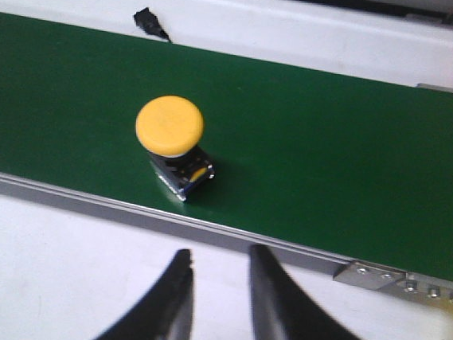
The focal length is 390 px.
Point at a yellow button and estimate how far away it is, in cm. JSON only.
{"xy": [170, 121], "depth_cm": 21.2}
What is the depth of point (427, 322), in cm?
30.7
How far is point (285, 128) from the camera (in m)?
0.302
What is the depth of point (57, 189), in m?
0.289
